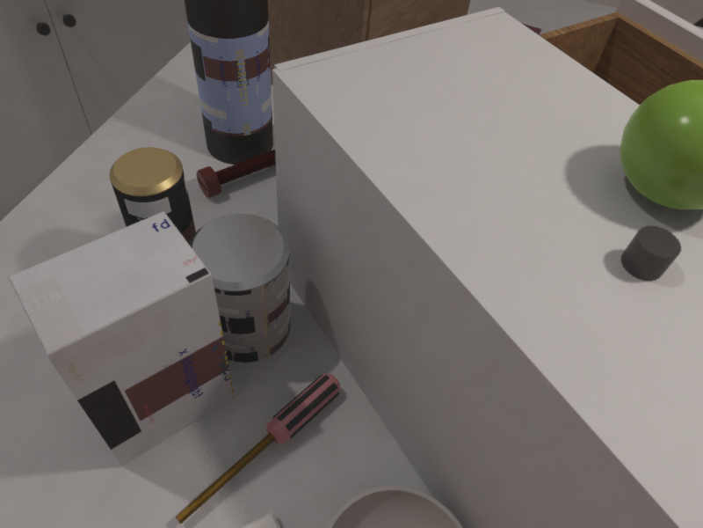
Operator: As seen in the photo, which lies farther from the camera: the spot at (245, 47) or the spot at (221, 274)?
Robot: The spot at (245, 47)
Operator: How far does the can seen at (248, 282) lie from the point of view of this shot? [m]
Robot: 0.391 meters
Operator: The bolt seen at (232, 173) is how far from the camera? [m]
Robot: 0.590 meters
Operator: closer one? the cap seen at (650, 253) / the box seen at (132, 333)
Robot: The cap
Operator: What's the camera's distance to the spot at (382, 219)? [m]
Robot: 0.320 meters
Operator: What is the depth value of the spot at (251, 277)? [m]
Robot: 0.393 meters
